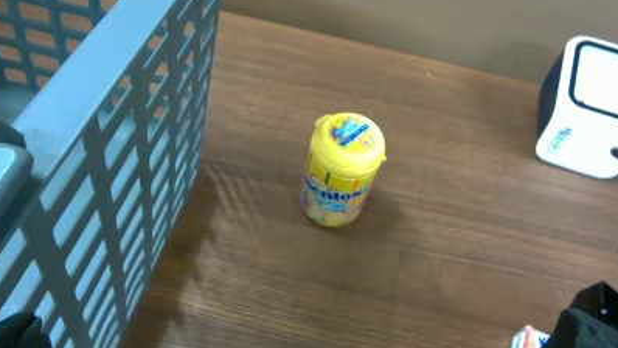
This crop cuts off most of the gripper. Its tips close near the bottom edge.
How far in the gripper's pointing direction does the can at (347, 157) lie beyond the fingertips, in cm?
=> 26.4 cm.
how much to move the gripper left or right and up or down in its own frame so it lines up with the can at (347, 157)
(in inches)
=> Right by 1.4 in and down by 3.5 in.
